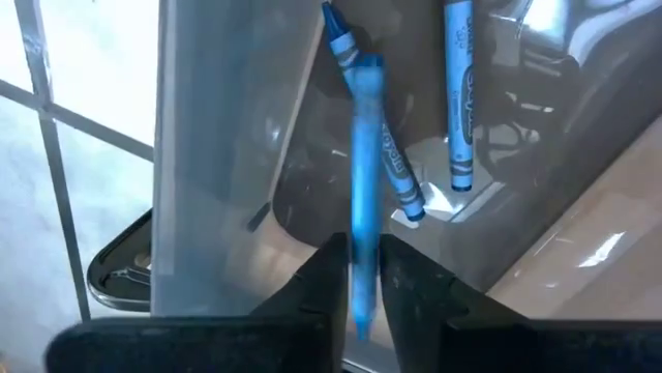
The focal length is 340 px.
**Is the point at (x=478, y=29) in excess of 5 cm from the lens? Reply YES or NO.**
YES

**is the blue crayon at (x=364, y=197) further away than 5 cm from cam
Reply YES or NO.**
YES

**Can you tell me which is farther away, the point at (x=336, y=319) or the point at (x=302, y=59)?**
The point at (x=302, y=59)

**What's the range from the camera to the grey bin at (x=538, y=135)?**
12.7 cm

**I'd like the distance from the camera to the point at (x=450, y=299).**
6.5 cm

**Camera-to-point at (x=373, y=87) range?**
9.2 cm

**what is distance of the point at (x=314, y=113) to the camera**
14.4 cm

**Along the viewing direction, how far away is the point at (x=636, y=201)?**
13.1 cm

